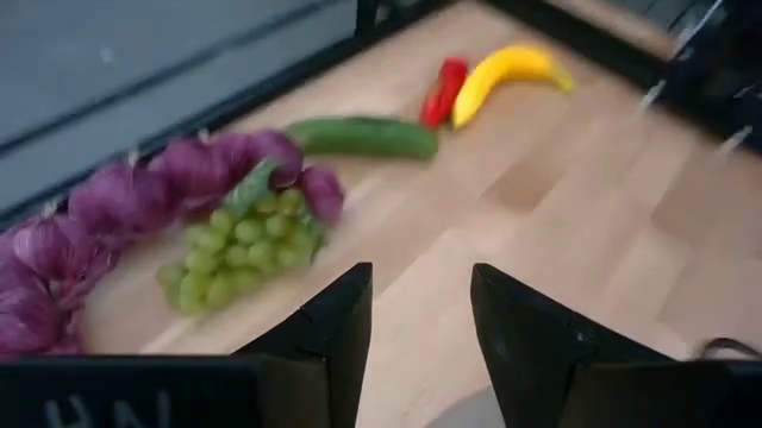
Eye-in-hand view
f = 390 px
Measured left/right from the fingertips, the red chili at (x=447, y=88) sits 0.065 meters to the right.
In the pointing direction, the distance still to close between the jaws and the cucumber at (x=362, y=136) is 0.326 meters.
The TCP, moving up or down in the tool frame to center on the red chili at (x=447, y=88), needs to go 0.043 meters up.
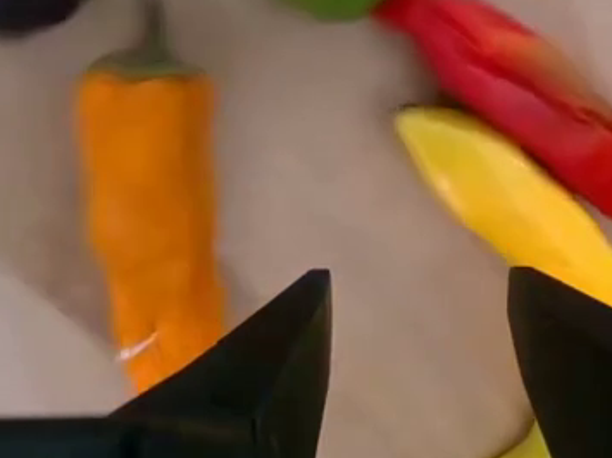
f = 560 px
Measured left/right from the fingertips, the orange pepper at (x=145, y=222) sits 0.066 meters to the left.
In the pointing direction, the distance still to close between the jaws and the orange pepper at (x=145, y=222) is 0.033 meters.
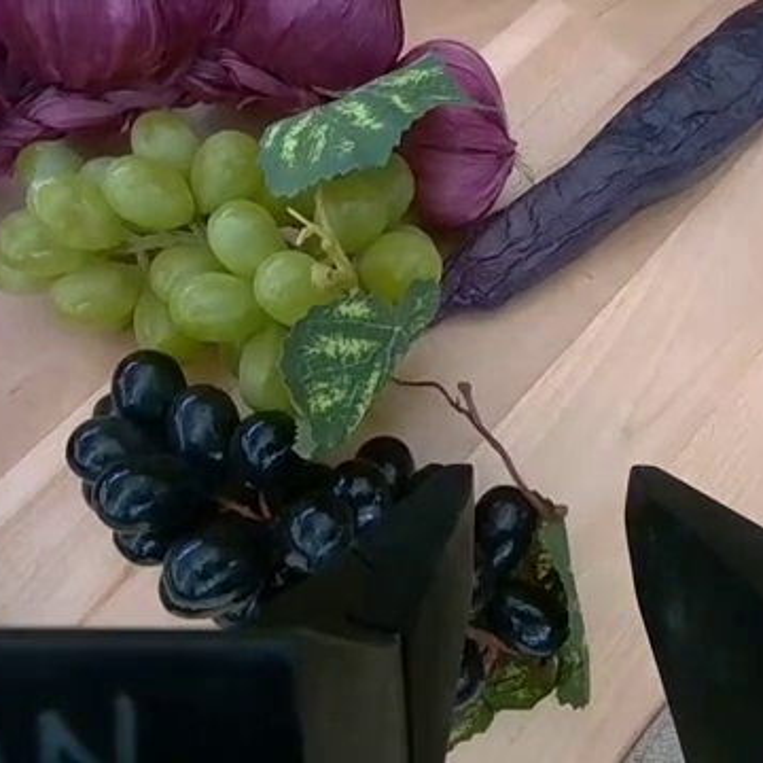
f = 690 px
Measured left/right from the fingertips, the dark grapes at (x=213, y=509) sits 0.080 meters to the left.
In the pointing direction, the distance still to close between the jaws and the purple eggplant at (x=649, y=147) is 0.146 meters.
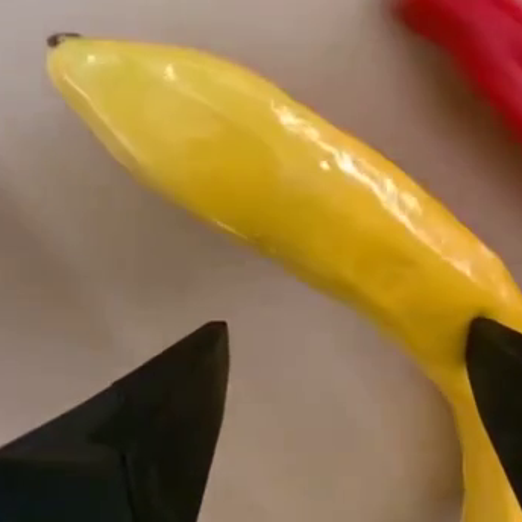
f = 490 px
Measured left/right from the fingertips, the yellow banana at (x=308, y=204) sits 0.010 meters to the left.
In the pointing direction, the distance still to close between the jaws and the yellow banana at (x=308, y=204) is 0.011 meters.
